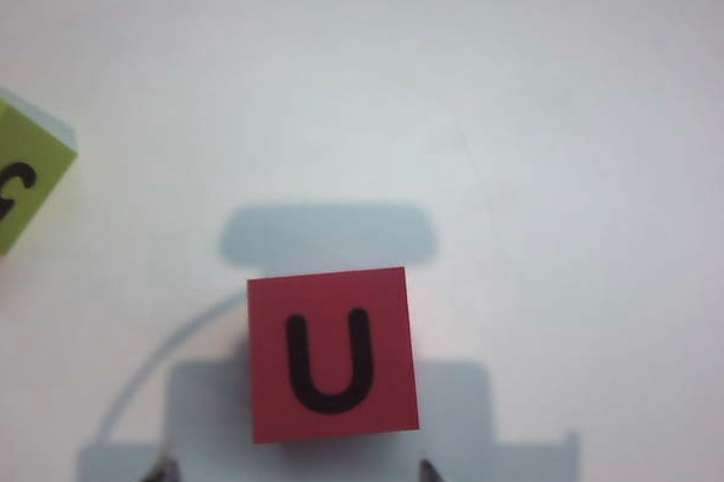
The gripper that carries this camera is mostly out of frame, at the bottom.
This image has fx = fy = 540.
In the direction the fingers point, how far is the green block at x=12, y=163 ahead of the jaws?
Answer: About 13 cm.
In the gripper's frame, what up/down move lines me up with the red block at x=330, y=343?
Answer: 3 cm down.
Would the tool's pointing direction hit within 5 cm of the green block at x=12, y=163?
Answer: no
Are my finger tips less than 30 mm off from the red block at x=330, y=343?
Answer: no
